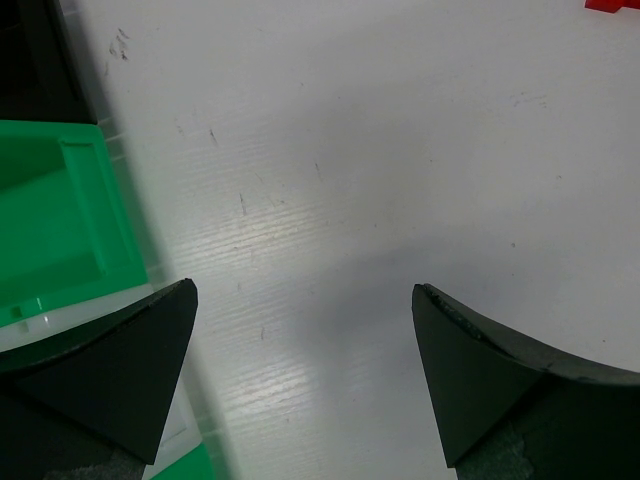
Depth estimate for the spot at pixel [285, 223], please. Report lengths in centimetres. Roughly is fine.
It's roughly 30 centimetres from the lens.
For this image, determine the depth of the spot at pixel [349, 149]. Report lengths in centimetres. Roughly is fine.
Maybe 30 centimetres.
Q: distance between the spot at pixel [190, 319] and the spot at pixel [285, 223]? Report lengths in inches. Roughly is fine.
approx 7 inches
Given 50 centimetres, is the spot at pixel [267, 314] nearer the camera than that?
Yes
